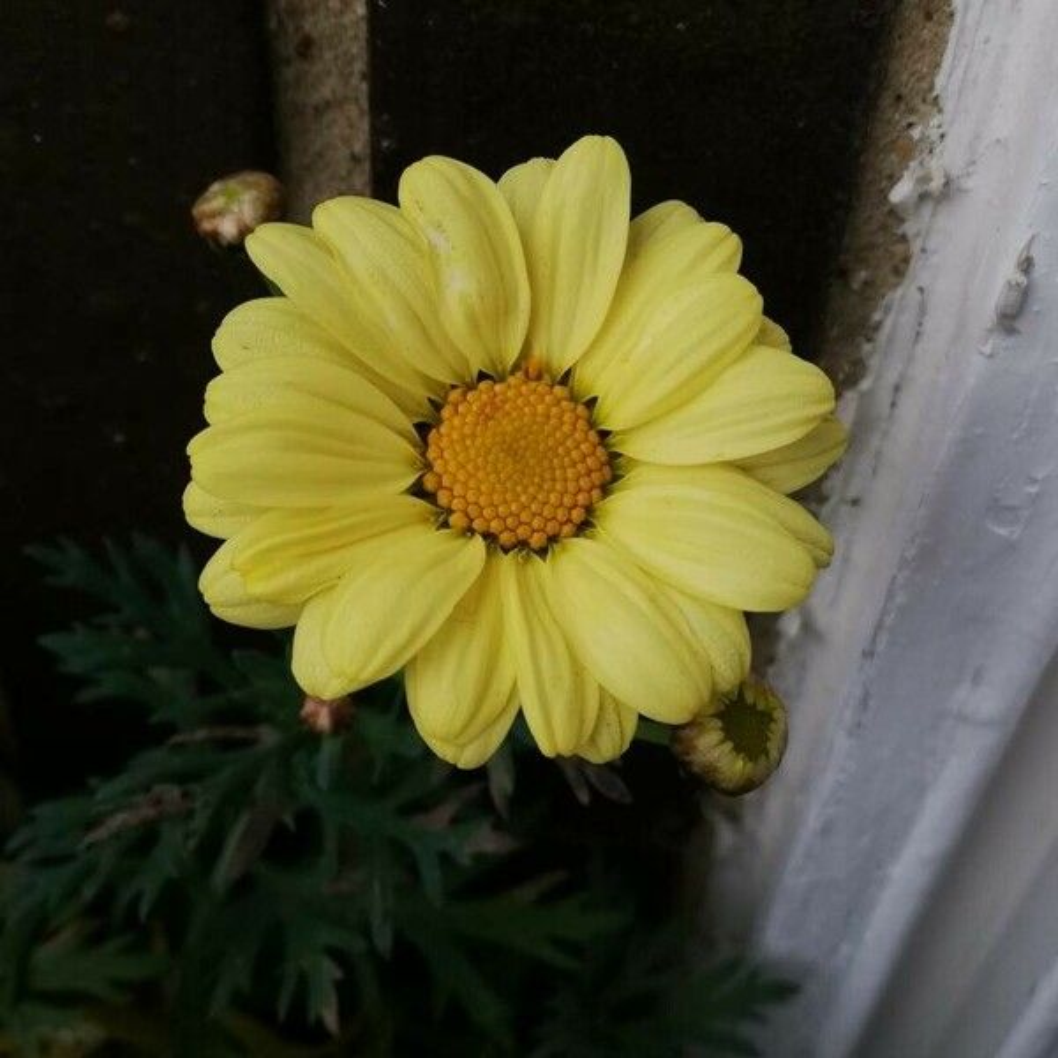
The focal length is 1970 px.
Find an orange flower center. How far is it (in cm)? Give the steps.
Location: (515, 461)
Edges: (429, 434), (602, 489)
Size in pixels = √((602 - 429)² + (489 - 434)²) = 182 px
Actual size ≈ 1.7 cm
Distance = focal length · actual size / size in pixels = 1970 · 1.7 / 182 = 18.4 cm
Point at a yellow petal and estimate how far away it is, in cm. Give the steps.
Location: (577, 249)
Edges: (552, 372), (598, 136)
Size in pixels = √((598 - 552)² + (372 - 136)²) = 240 px
Actual size ≈ 2.2 cm
Distance = focal length · actual size / size in pixels = 1970 · 2.2 / 240 = 18.1 cm
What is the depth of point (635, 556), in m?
0.18
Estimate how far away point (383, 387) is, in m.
0.18
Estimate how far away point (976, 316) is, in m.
0.20
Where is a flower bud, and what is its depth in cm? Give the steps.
Location: (736, 739)
Edges: (695, 774), (780, 699)
Size in pixels = √((780 - 695)² + (774 - 699)²) = 113 px
Actual size ≈ 1.1 cm
Distance = focal length · actual size / size in pixels = 1970 · 1.1 / 113 = 19.2 cm
